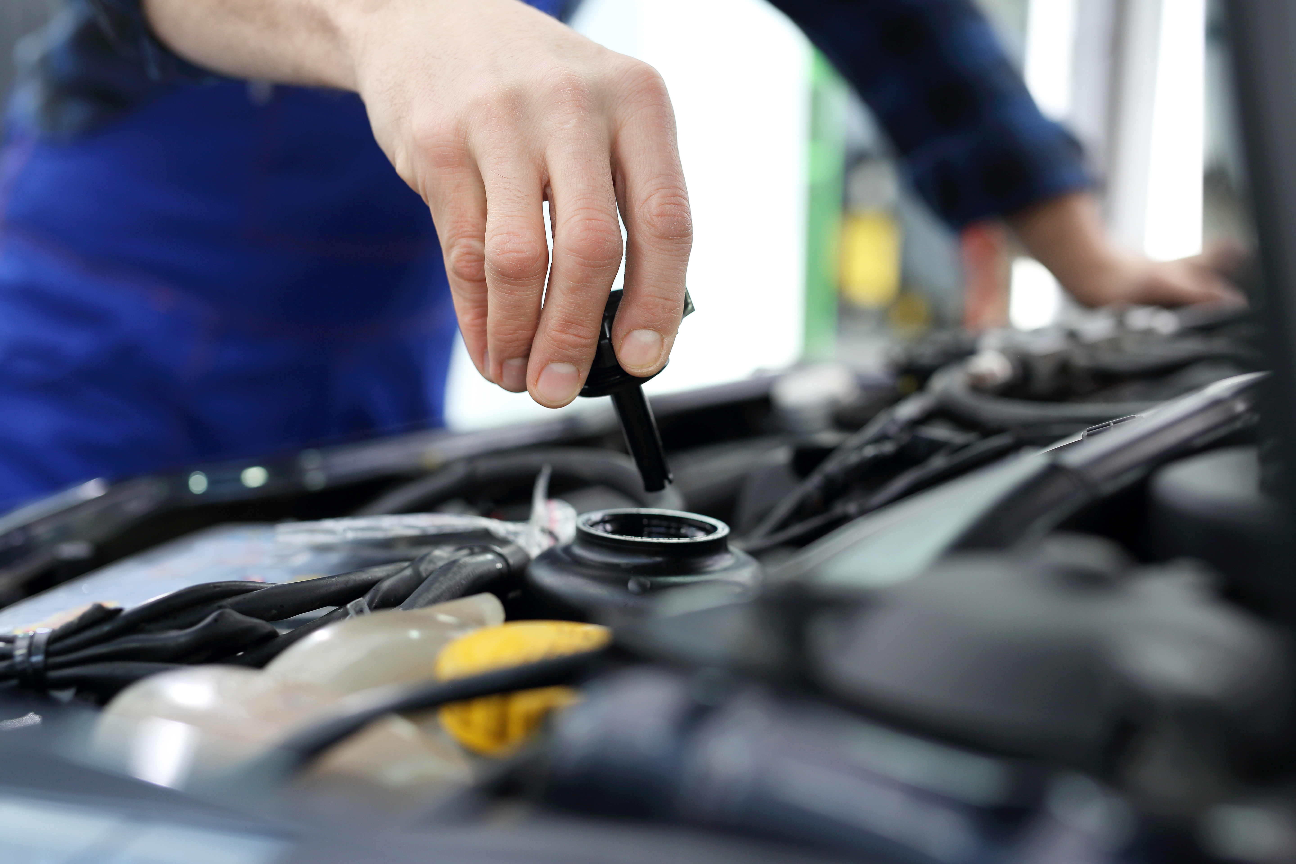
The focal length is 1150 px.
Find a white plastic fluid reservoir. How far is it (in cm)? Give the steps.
Pixel: (300, 700)
Edges: (97, 735), (502, 618)
Apparent size = sqrt((502 - 97)^2 + (735 - 618)^2) = 422 px
Physical size ≈ 17.1 cm
Distance from the camera = focal length * physical size / apparent size = 1150 * 17.1 / 422 = 46.6 cm
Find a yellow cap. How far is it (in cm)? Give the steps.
Pixel: (503, 653)
Edges: (450, 733), (576, 622)
Apparent size = sqrt((576 - 450)^2 + (733 - 622)^2) = 168 px
Physical size ≈ 6.7 cm
Distance from the camera = focal length * physical size / apparent size = 1150 * 6.7 / 168 = 45.9 cm
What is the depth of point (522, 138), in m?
0.609
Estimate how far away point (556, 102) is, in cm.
60.3
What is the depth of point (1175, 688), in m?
0.377
